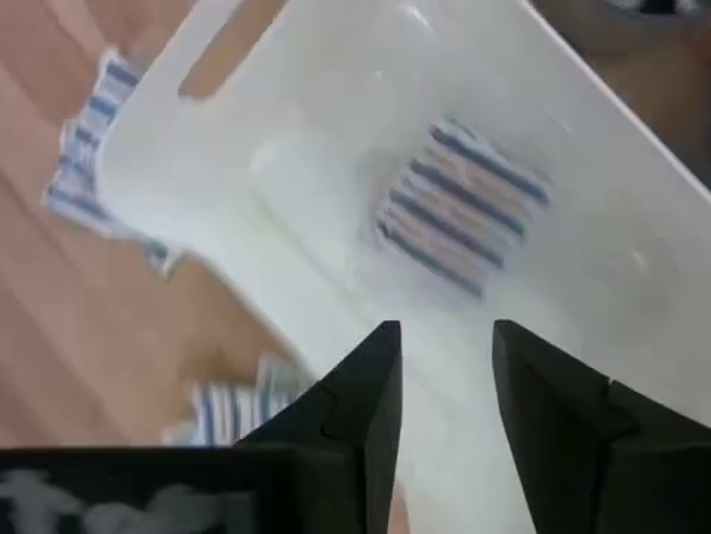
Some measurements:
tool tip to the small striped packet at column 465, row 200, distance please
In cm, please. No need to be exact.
11
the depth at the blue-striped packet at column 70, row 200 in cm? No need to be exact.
25
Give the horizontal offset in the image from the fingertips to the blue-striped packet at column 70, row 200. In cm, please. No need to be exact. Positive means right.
-19
